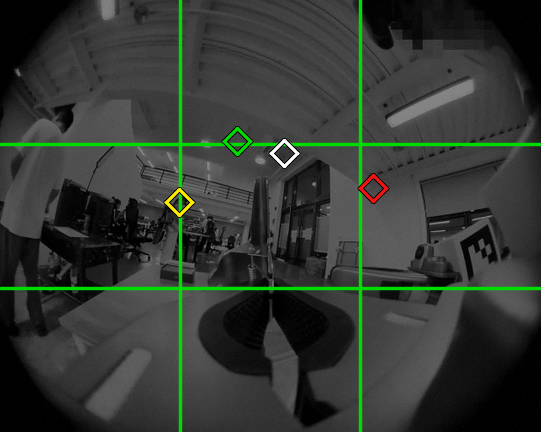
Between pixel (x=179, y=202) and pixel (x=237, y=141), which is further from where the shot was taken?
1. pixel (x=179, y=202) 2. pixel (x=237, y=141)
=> 2. pixel (x=237, y=141)
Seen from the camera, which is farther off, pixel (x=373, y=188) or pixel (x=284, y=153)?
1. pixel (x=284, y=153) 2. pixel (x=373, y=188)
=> 1. pixel (x=284, y=153)
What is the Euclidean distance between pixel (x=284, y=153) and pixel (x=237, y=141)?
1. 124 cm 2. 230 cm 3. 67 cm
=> 2. 230 cm
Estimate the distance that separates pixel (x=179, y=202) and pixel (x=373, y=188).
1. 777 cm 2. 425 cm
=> 2. 425 cm
